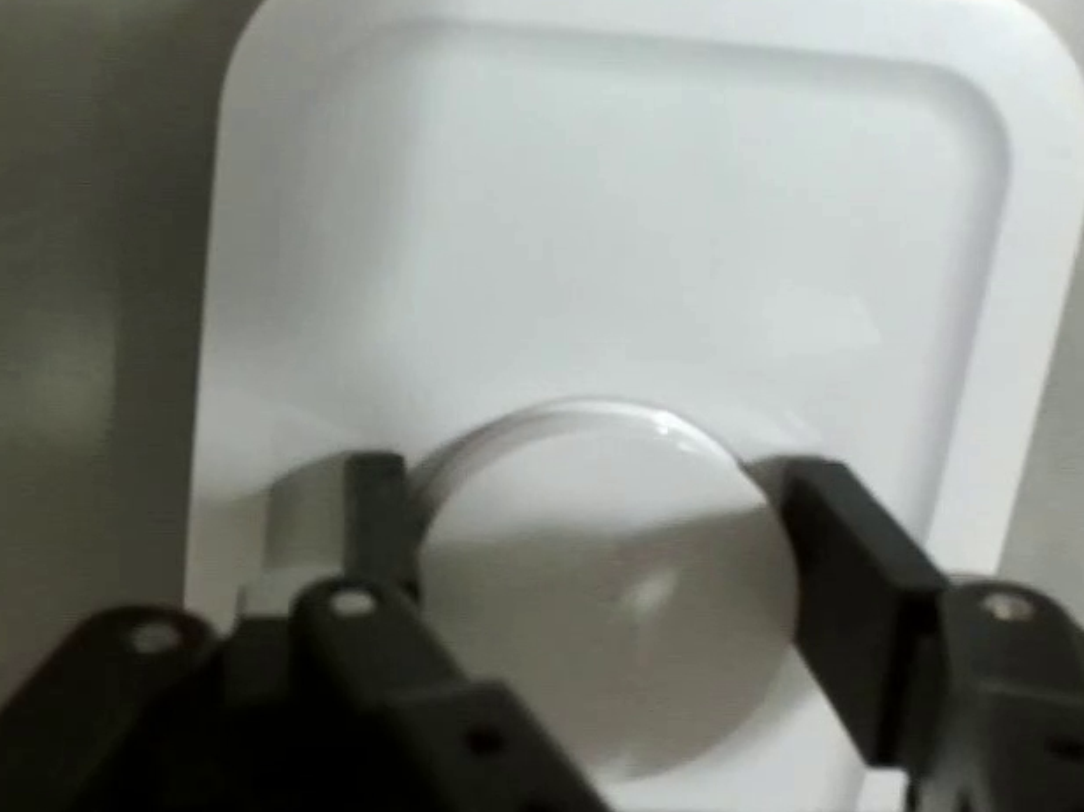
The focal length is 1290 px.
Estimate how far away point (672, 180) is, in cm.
17.6
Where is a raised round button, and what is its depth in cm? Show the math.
Pixel: (612, 607)
Endpoints: (491, 423), (731, 731)
Span in pixels = sqrt((731 - 491)^2 + (731 - 423)^2) = 390 px
Physical span ≈ 5.4 cm
Depth = focal length * physical span / span in pixels = 1290 * 5.4 / 390 = 17.9 cm
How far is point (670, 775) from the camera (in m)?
0.190
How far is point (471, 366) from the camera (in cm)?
18.0
